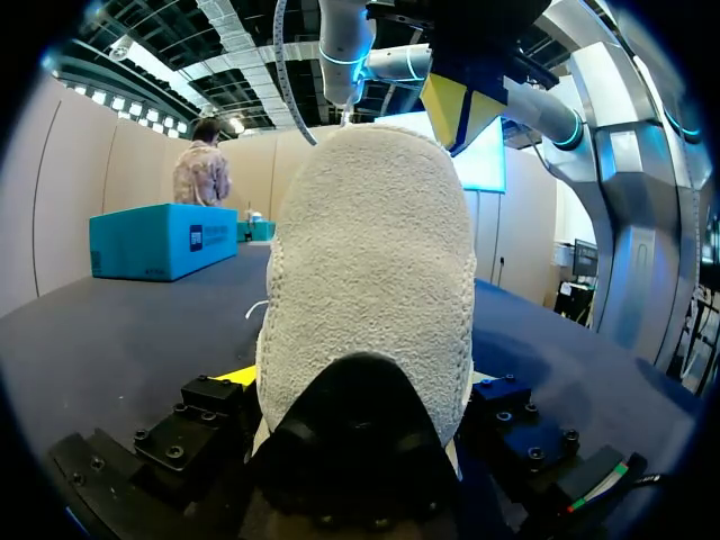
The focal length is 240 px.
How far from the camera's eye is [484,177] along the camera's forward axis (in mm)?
1361

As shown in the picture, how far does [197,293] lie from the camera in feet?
0.97

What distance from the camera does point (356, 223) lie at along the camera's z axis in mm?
60

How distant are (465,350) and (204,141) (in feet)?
5.36

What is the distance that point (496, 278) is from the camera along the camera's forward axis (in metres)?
2.22

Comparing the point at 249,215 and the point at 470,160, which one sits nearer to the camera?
the point at 470,160

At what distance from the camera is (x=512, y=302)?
0.34 m

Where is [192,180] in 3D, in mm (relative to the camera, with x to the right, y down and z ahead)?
(-950, -547, 1050)

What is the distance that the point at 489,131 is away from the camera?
1268 millimetres

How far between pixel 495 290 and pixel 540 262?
2.50 m

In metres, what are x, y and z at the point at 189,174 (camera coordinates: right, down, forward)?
(-0.972, -0.580, 1.031)

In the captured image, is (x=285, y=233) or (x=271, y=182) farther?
(x=271, y=182)

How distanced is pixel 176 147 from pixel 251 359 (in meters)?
2.81

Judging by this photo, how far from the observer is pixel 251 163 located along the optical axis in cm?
217.2

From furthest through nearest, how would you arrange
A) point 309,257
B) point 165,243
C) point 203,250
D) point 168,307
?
point 203,250 > point 165,243 > point 168,307 > point 309,257

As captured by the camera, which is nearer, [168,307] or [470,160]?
[168,307]

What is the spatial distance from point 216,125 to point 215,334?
156.1 cm

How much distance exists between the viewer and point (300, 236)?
6.2cm

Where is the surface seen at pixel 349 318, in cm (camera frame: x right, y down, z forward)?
(-0.2, 1.0, 5.6)

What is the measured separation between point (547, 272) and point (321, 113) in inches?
187.29

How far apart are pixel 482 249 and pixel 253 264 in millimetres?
2243

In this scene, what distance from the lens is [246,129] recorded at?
4097 millimetres

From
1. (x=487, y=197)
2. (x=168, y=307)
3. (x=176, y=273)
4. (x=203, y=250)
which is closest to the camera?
(x=168, y=307)
